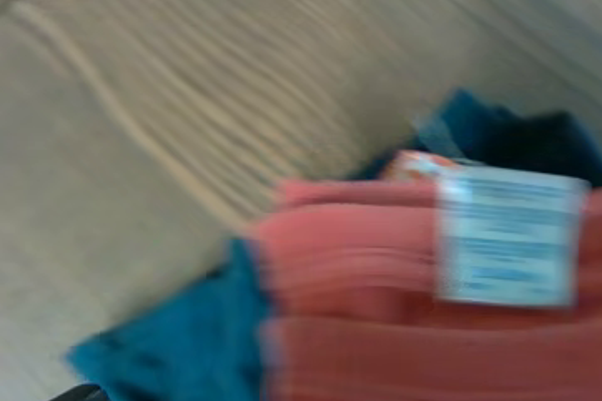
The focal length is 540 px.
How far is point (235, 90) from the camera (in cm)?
30.5
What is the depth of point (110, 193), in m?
0.286
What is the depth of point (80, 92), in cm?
29.9
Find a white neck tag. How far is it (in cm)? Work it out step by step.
Position in the image: (508, 233)
Edges: (438, 231), (576, 243)
Apparent span = √((576 − 438)² + (243 − 231)²) = 139 px
Real span ≈ 3.8 cm
Depth = focal length × real span ÷ apparent span = 540 × 3.8 ÷ 139 = 14.8 cm
